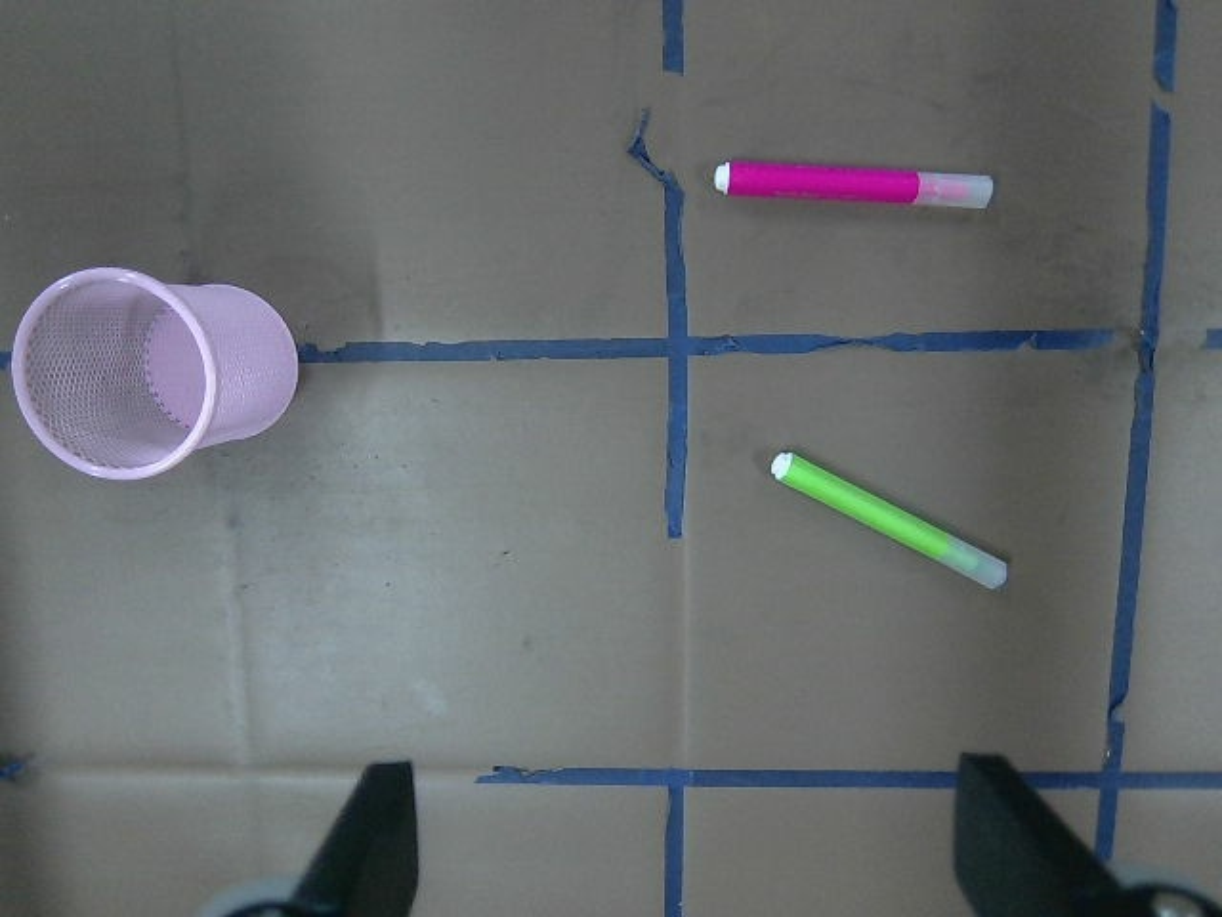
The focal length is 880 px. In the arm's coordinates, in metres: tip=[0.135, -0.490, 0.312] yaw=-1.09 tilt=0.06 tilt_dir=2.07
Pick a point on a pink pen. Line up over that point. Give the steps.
Pink pen: at (745, 180)
Where the gripper would land: (672, 512)
Gap right in the image ~ 0.037 m
Gap up in the image ~ 0.168 m
Image right, in the arm's axes = (cos(yaw), sin(yaw)) = (cos(-1.09), sin(-1.09)) = (0.462, -0.887)
Image up, in the arm's axes = (-sin(yaw), cos(yaw)) = (0.887, 0.462)
Move = gap right * image right + gap up * image up = 0.037 * (0.462, -0.887) + 0.168 * (0.887, 0.462) = (0.166, 0.045) m
Goal = tip + move = (0.135, -0.490) + (0.166, 0.045) = (0.301, -0.445) m
Distance to move = sqrt(0.166**2 + 0.045**2) = 0.172 m
Lined up already (within 0.02 m)? 0.172 >= 0.02, so no
